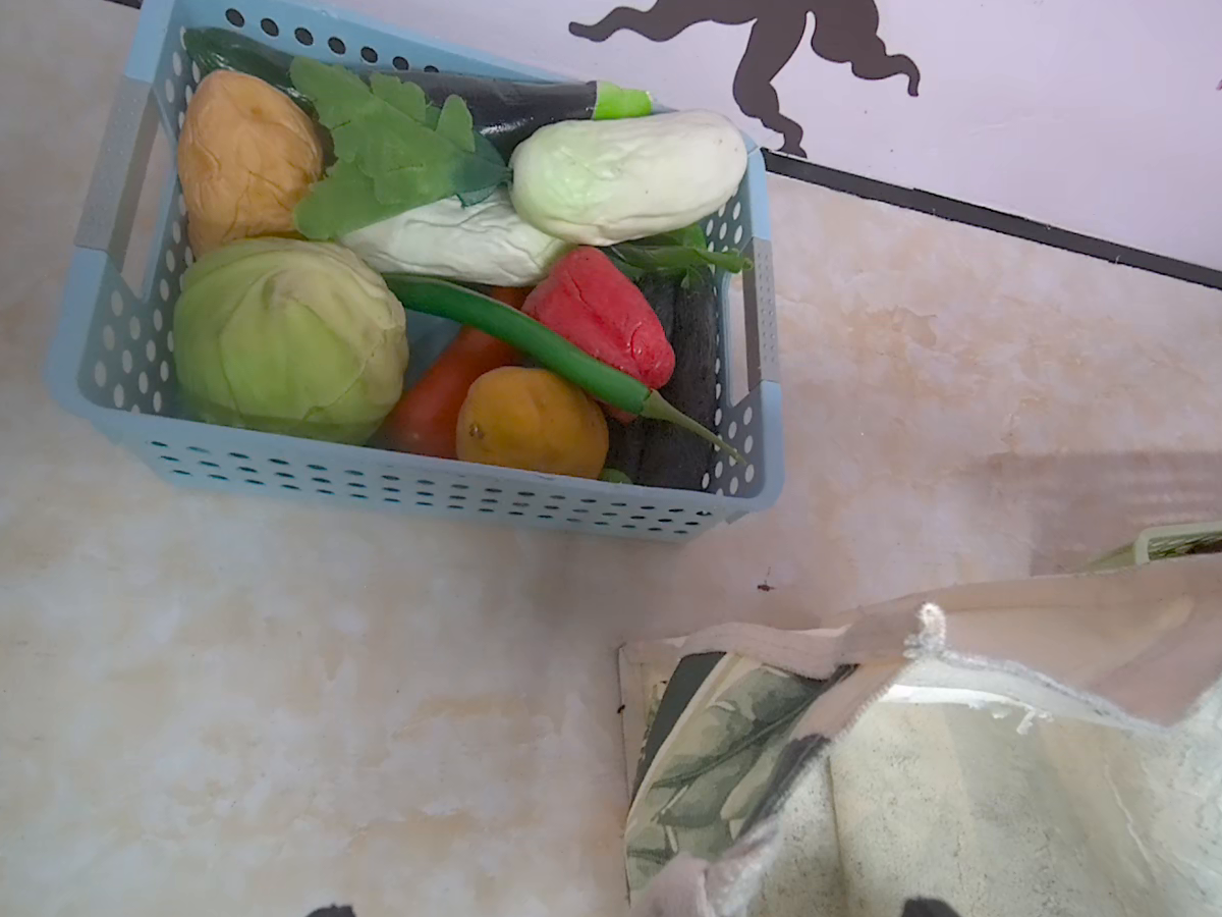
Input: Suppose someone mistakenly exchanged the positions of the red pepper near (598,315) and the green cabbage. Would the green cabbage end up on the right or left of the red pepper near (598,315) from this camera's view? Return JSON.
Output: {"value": "right"}
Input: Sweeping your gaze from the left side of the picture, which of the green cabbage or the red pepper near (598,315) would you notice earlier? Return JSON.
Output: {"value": "the green cabbage"}
